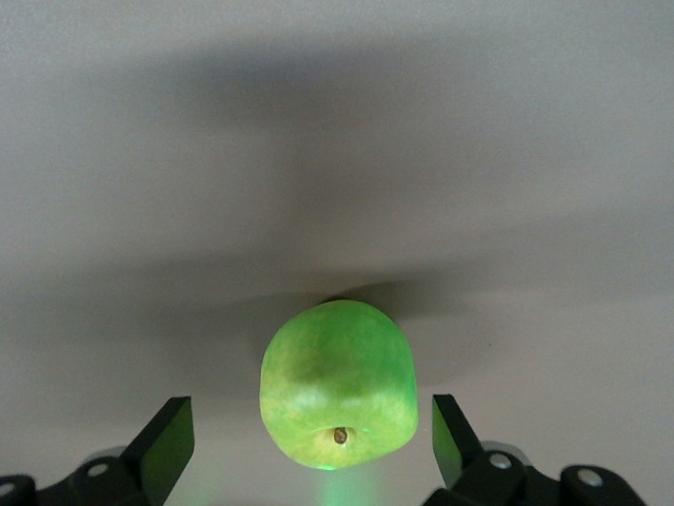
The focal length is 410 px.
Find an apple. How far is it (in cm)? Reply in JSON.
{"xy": [338, 382], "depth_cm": 17.6}
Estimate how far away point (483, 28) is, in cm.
15.2
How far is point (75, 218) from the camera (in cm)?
21.0
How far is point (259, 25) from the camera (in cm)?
15.6
